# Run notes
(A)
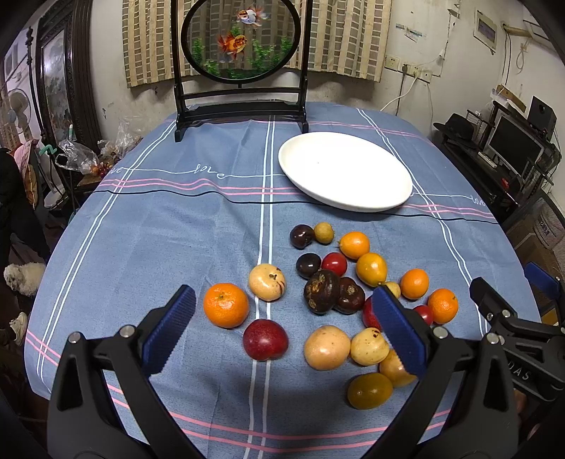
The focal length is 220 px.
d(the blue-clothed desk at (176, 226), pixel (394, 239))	321 millimeters
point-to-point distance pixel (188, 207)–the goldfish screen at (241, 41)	440 millimeters
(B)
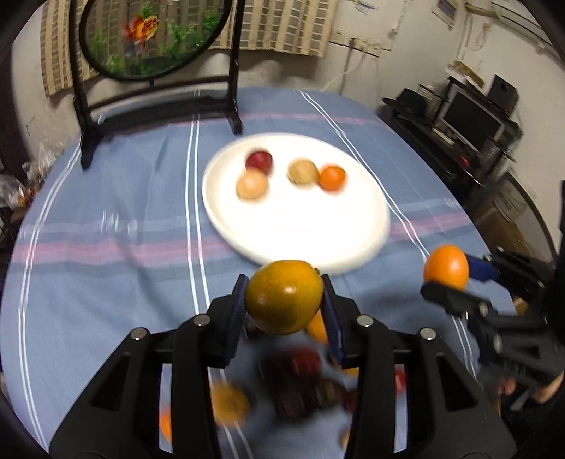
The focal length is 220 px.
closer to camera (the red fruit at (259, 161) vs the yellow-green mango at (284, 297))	the yellow-green mango
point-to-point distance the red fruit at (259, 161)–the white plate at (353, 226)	158 millimeters
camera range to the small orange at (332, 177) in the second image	302 millimeters
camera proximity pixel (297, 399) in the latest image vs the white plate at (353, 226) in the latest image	pixel (297, 399) in the latest image
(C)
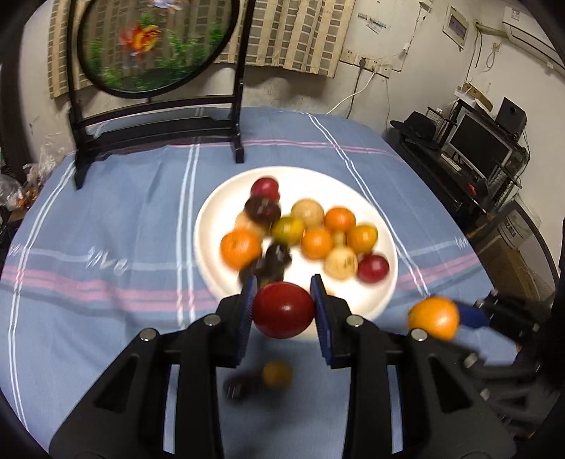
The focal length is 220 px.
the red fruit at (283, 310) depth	99 millimeters
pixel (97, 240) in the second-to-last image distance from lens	207 millimeters
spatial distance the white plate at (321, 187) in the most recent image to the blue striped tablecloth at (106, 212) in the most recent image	341 millimeters
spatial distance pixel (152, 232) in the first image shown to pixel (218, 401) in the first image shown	244 millimeters
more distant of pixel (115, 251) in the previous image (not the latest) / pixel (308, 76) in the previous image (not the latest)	pixel (308, 76) in the previous image (not the latest)
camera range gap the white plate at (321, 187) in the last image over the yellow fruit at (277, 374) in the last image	178 millimeters
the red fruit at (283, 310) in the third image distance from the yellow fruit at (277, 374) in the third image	109 millimeters
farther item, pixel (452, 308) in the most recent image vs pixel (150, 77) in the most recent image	pixel (150, 77) in the most recent image
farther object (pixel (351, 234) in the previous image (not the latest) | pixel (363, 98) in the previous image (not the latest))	pixel (363, 98) in the previous image (not the latest)
